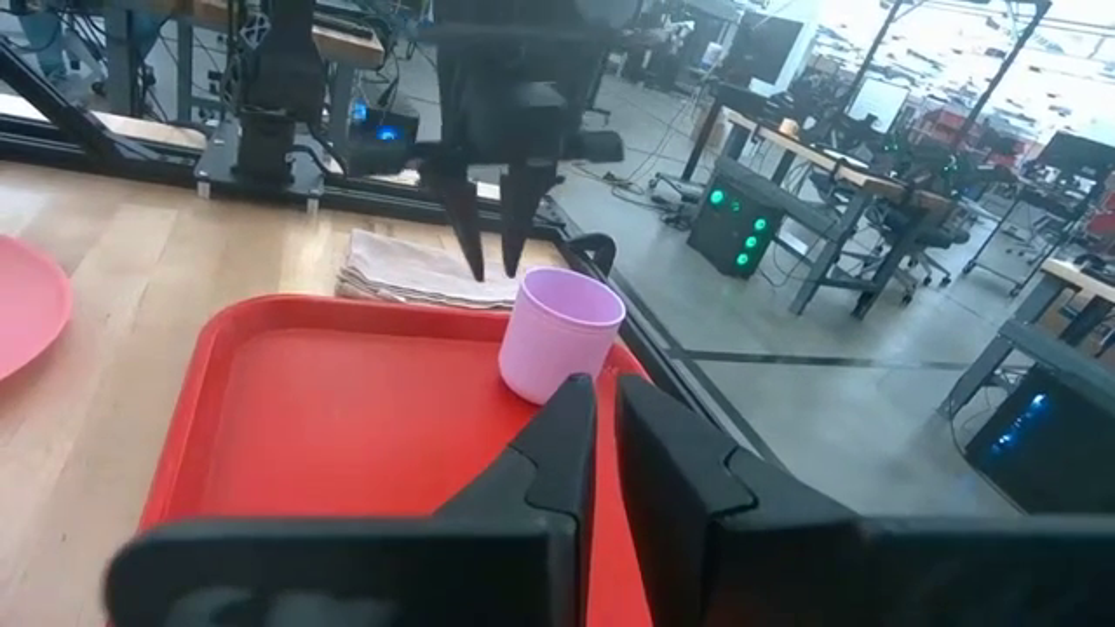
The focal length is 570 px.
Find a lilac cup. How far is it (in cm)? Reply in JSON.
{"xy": [563, 331], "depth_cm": 41.7}
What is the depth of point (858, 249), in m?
3.762
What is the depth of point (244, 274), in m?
0.489
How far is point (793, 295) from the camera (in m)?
3.397
